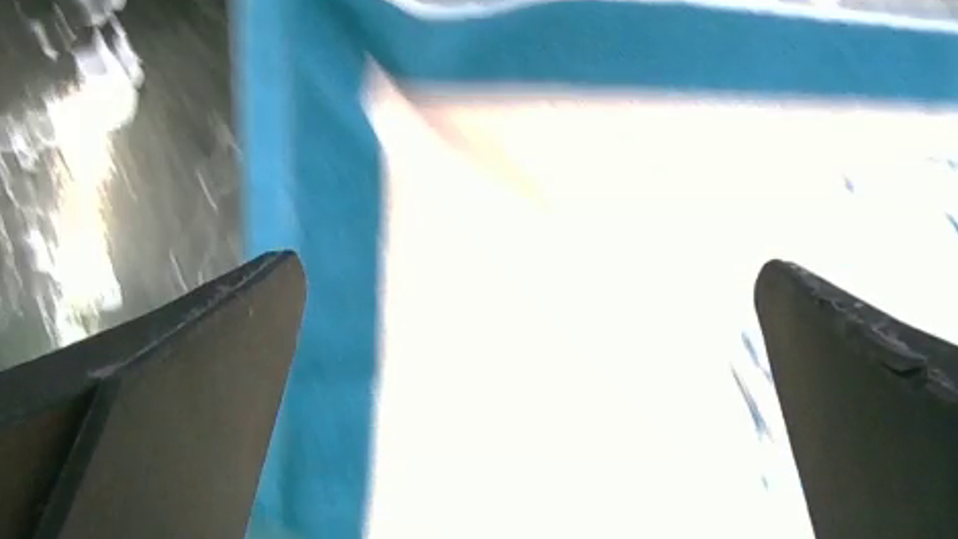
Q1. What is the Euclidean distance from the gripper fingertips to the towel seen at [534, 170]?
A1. approximately 0.189 m

